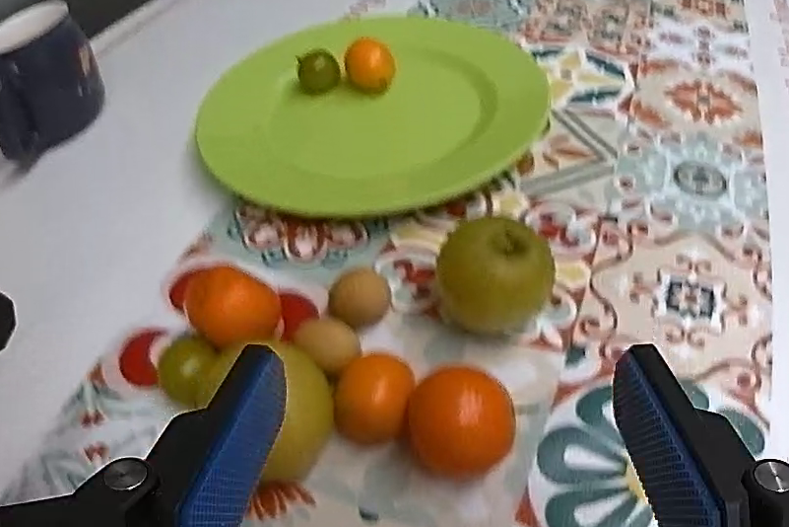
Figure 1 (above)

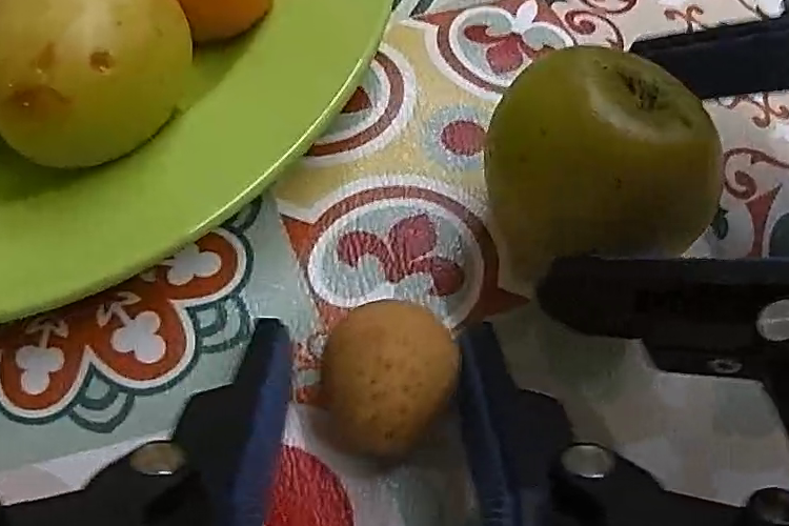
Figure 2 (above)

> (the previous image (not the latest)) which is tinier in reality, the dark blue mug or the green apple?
green apple
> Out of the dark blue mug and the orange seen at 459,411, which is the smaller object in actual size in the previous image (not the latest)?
orange
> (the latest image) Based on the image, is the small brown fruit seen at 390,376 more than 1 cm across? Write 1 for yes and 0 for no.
1
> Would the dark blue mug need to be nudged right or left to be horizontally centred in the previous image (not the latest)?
right
